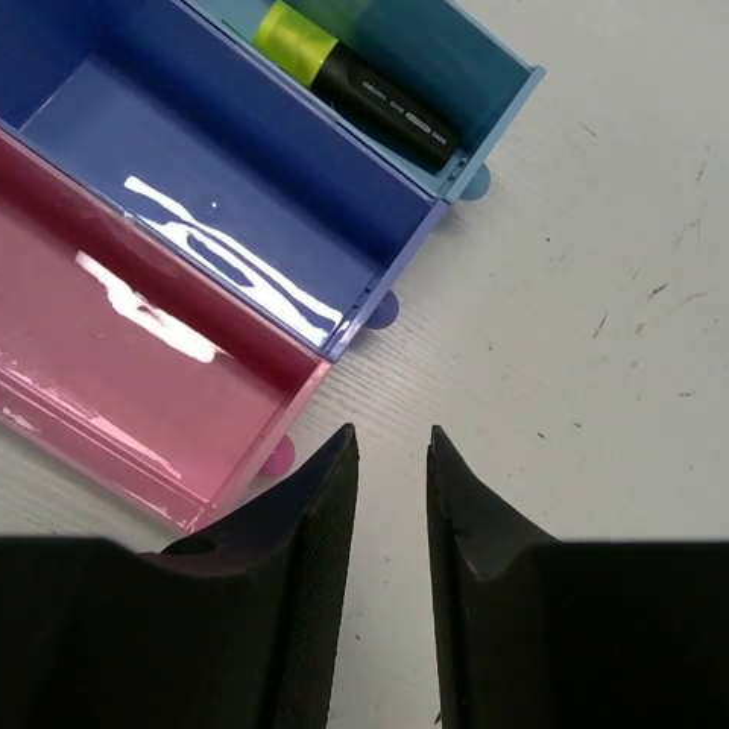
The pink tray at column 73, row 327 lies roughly 174 millimeters from the fingertips.
